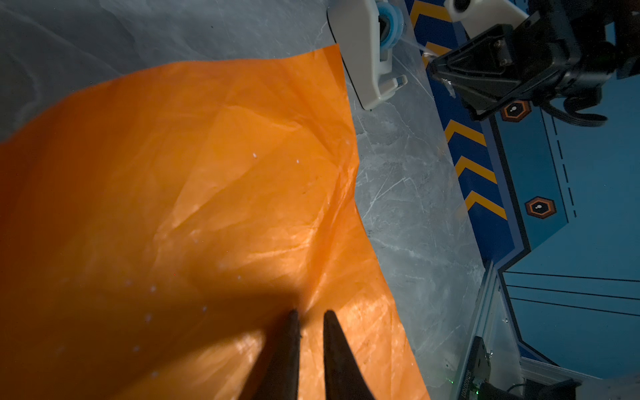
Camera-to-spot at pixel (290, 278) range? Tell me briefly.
About 8.7 cm.
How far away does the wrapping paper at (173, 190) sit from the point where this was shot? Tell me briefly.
Approximately 6.4 cm.
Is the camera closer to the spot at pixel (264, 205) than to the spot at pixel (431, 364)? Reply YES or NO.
YES
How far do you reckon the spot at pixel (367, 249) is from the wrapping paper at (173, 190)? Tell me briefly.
About 9.7 cm.
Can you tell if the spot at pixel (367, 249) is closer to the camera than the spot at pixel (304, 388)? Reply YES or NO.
NO
